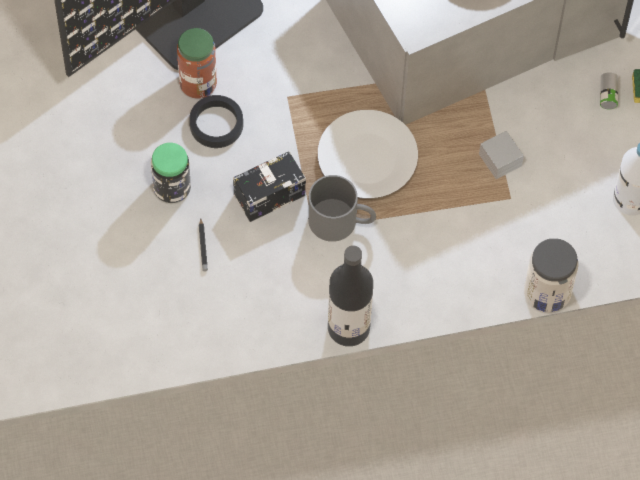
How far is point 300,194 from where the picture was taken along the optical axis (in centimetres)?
448.1

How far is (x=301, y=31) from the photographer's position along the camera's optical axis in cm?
465.2

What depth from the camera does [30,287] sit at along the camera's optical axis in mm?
4408

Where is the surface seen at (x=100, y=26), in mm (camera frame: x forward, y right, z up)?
(4424, -395, 384)

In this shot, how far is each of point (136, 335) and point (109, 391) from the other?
0.117m

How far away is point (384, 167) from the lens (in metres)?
4.521

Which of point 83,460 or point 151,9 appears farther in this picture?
point 83,460

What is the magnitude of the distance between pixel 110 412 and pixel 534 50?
1.223 meters

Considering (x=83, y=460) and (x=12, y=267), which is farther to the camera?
(x=83, y=460)

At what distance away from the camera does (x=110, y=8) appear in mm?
4401

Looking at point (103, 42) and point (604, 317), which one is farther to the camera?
point (604, 317)

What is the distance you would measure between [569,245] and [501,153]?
274 millimetres

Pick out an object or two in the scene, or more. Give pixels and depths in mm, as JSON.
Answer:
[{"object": "jar", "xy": [551, 275], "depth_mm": 4277}, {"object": "pencil", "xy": [203, 246], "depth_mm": 4439}]

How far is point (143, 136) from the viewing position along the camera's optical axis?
4.547m

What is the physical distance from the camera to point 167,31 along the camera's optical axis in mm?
4636

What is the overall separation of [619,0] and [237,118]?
2.414 feet

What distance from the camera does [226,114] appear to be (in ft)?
14.994

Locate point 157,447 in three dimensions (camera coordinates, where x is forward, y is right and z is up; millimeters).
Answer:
(5072, -335, -428)
